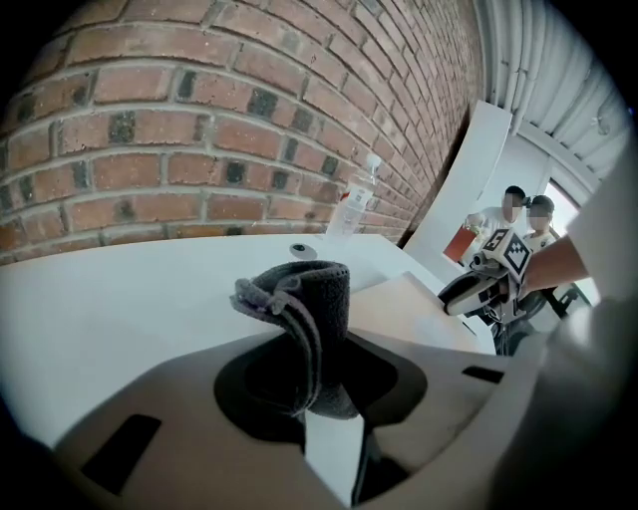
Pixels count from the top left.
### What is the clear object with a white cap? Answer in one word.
Bottle

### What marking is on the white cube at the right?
A black-and-white square marker

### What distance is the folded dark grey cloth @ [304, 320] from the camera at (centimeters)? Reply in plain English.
Looks like 7.4 cm.

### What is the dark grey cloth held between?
The dark grey cloth is between the gripper's black fingers.

